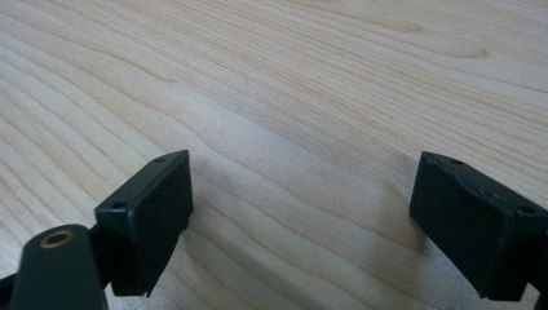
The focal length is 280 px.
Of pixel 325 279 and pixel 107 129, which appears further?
pixel 107 129

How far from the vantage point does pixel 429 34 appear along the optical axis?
144mm

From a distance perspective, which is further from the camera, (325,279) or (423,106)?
(423,106)

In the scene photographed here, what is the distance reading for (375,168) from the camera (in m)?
0.110

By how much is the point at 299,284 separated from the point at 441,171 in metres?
0.056

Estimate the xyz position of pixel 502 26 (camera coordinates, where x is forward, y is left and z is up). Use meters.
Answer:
(0.146, -0.119, 0.067)

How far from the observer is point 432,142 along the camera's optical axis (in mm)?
115

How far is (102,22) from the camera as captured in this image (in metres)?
0.150

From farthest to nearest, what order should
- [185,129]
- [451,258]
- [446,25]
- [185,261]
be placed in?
1. [446,25]
2. [185,129]
3. [185,261]
4. [451,258]

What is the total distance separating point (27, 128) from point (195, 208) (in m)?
0.085

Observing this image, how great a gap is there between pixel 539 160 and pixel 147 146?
15.7 centimetres

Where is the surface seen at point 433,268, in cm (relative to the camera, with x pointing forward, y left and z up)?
(9.4, -5.4, -3.8)

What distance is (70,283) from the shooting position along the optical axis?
47 millimetres

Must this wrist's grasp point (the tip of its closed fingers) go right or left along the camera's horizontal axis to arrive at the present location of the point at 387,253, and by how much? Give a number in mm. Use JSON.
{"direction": "right", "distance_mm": 30}

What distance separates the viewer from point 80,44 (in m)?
0.143

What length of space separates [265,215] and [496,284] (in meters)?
0.067

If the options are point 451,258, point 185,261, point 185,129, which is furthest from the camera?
point 185,129

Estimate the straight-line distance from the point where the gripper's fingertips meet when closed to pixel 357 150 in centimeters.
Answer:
2.6

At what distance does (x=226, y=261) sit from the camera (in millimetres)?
95

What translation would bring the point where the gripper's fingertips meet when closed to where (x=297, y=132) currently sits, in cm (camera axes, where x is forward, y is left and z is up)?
(0.6, -0.1, 1.6)

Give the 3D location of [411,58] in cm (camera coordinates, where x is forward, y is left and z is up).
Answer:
(13.6, -6.7, 4.7)

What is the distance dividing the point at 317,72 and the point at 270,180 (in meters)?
0.058

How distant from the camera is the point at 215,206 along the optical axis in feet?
0.342

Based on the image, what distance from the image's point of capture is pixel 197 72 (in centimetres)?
13.3

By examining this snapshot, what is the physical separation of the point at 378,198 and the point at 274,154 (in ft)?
0.140

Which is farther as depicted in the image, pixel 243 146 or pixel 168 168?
pixel 243 146

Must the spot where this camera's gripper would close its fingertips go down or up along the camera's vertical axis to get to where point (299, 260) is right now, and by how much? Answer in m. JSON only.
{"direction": "down", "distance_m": 0.029}
